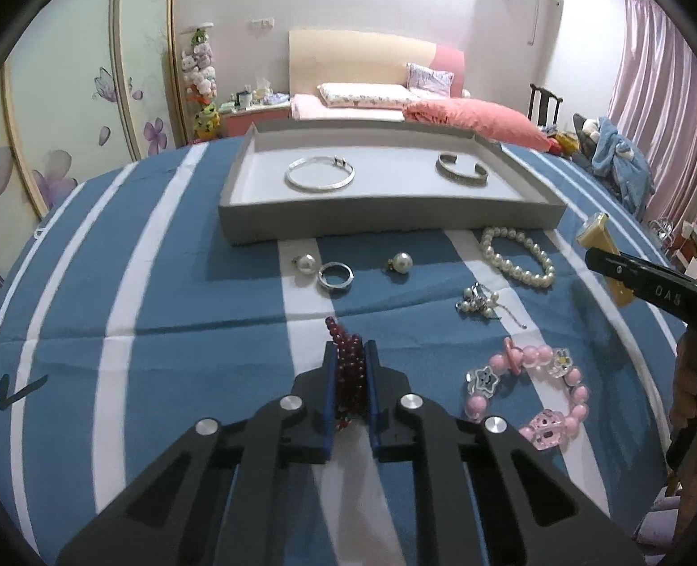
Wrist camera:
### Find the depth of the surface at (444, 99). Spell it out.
One hundred fourteen centimetres

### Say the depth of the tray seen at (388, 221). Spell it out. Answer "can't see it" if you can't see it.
Twenty centimetres

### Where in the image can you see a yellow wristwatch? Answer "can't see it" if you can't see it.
can't see it

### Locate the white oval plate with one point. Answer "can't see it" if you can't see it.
can't see it

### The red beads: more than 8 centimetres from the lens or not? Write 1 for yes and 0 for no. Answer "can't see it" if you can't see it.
1

